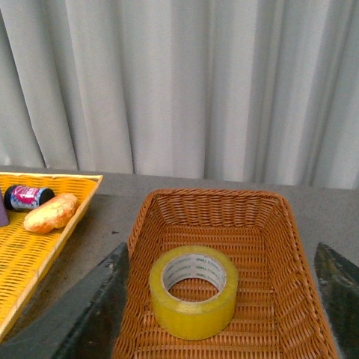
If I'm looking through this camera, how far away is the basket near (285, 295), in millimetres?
380

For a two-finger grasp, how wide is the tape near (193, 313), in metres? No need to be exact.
0.10

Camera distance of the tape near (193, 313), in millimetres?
329

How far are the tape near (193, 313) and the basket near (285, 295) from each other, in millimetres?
129

